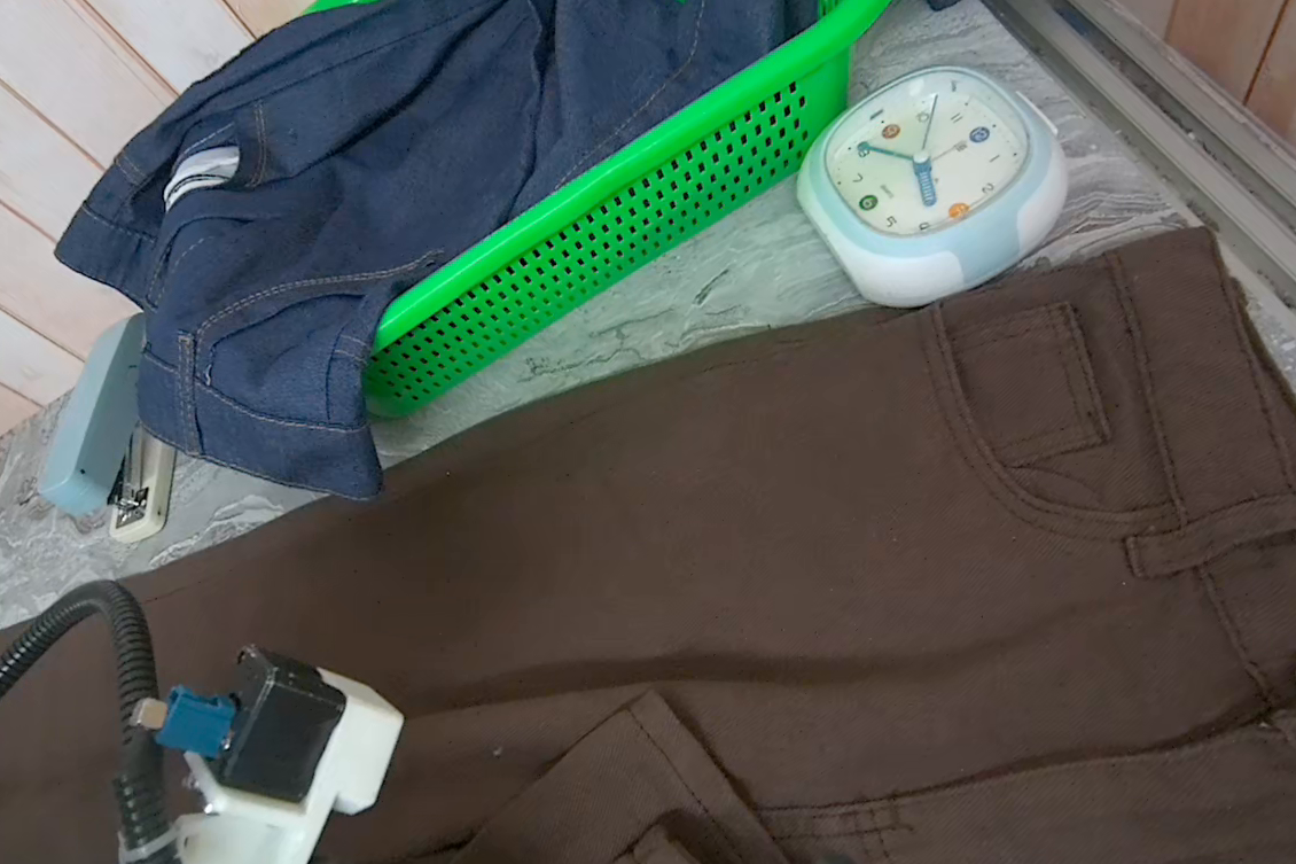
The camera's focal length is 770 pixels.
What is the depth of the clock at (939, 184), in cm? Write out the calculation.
True size ≈ 9.8 cm
Edges: (876, 91), (999, 272)
Apparent size = sqrt((999 - 876)^2 + (272 - 91)^2) = 219 px
Depth = focal length * true size / apparent size = 770 * 9.8 / 219 = 34.5 cm
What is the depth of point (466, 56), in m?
0.497
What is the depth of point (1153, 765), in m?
0.237
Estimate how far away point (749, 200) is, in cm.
39.2
